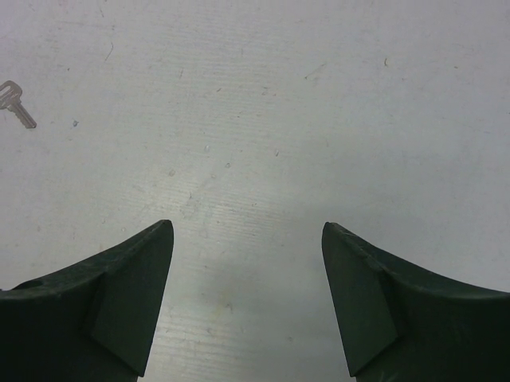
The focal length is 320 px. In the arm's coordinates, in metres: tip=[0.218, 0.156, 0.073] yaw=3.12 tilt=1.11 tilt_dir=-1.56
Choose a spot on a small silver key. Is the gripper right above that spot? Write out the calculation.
Small silver key: at (21, 114)
Spot straight below the gripper: (256, 242)
Error right in the image: about -0.197 m
Error up in the image: about 0.106 m
Image right, in the arm's axes = (cos(yaw), sin(yaw)) = (cos(3.12), sin(3.12)) = (-1.000, 0.022)
Image up, in the arm's axes = (-sin(yaw), cos(yaw)) = (-0.022, -1.000)
Move = error right * image right + error up * image up = -0.197 * (-1.000, 0.022) + 0.106 * (-0.022, -1.000) = (0.195, -0.110) m
Goal = tip + move = (0.218, 0.156) + (0.195, -0.110) = (0.413, 0.046) m
Length of the move = sqrt(0.195^2 + (-0.110)^2) = 0.224 m
Lined up (within 0.02 m)? 0.224 >= 0.02, so no
